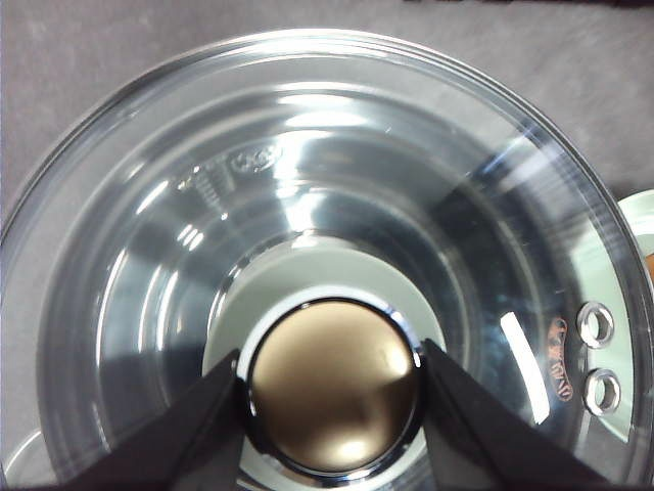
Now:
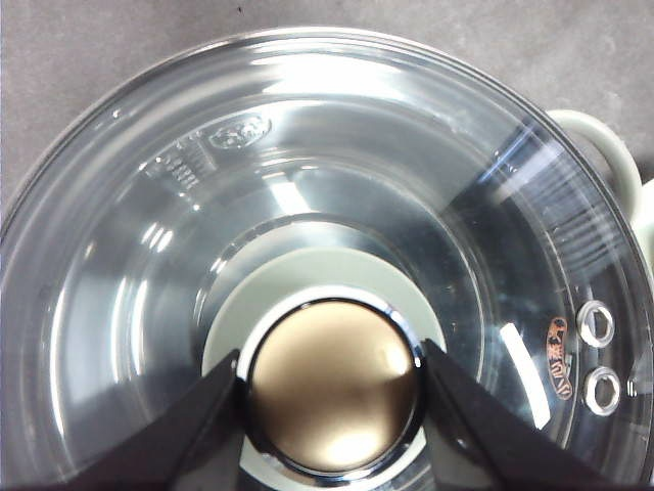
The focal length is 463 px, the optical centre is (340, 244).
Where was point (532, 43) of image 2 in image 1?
[507, 88]
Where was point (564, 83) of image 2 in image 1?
hidden
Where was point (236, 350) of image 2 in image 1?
moved
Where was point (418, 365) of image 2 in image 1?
moved
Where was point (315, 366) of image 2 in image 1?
moved
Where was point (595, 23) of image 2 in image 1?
[562, 70]
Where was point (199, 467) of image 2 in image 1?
on the gripper
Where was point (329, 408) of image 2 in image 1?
moved
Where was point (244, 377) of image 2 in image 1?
moved
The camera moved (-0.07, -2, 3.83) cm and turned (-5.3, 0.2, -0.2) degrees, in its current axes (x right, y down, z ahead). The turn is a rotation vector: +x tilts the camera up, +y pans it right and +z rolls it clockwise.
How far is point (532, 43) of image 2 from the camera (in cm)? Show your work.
Same point in image 1: (507, 88)
Lens distortion: small
With the camera's turn undone = (507, 88) rotated by (5.3, -0.2, 0.2) degrees = (512, 39)
Shift in x = 512 - 532 = -20 px
Pixels from centre = 512 - 340 = 172 px
Depth = (focal length · move right - pixels from centre · move ahead) / shift = (463 · (-0.07) - 172 · 3.83) / (-20) = (-32.41 - 658.76) / (-20) = -691.17 / (-20) = 34.6 cm
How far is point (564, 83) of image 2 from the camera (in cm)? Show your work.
Same point in image 1: hidden, so can't triangulate
Estimated depth ≈ 34.0 cm
